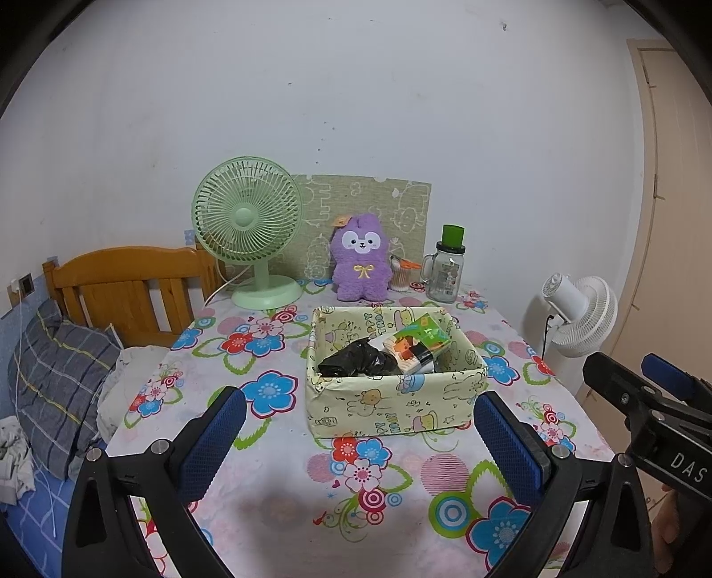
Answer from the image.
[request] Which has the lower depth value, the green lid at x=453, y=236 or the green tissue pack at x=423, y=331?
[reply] the green tissue pack
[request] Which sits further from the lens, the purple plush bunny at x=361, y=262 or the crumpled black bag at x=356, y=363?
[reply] the purple plush bunny
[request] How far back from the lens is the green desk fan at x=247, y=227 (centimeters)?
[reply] 45.2 cm
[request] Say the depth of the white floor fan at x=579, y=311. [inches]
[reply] 25.6 in
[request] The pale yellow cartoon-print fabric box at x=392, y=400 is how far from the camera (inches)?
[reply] 10.5 in
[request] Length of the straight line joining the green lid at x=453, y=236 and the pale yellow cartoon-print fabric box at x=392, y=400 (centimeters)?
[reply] 45.7 cm
